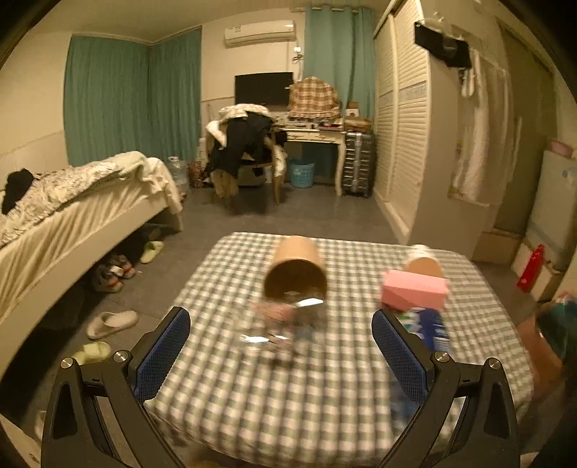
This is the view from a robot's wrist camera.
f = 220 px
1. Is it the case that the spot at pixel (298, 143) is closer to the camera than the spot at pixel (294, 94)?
No
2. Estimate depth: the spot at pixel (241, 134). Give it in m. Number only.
1.4
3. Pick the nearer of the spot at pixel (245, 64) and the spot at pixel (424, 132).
spot at pixel (424, 132)
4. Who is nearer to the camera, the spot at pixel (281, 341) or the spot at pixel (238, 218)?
spot at pixel (281, 341)
